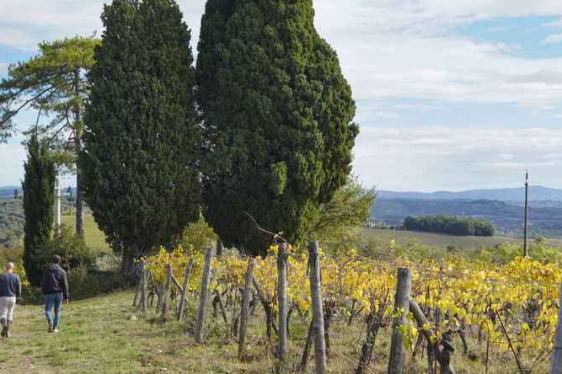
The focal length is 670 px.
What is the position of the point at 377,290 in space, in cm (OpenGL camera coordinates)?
(124, -132, -872)

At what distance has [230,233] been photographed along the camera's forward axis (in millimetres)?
25562

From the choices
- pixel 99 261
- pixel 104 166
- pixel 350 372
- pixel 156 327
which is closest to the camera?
pixel 350 372

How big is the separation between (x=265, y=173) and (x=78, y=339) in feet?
42.4

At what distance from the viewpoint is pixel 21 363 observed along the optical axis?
10458 millimetres

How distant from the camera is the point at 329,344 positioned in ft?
36.4

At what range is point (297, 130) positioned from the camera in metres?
24.8

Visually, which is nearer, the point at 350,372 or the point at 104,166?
the point at 350,372

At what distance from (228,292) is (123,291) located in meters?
13.4

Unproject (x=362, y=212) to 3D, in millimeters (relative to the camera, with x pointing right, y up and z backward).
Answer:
(3768, -1180, -31290)

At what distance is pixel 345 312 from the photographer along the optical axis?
1125 cm

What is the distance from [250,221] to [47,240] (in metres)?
9.53

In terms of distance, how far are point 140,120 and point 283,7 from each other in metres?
7.13

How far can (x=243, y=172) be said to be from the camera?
81.4 ft

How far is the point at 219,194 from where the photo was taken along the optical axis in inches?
1001

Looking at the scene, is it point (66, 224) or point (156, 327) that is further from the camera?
point (66, 224)

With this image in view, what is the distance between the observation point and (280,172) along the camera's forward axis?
2413cm

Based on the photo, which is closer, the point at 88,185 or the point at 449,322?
the point at 449,322

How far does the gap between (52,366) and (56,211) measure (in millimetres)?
23688

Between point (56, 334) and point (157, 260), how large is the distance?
137 inches

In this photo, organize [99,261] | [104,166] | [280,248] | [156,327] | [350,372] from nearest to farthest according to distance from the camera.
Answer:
[350,372]
[280,248]
[156,327]
[104,166]
[99,261]

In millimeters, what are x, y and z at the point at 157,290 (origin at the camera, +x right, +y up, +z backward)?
(-3166, -2634, -16915)

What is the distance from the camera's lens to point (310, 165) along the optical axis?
25064mm
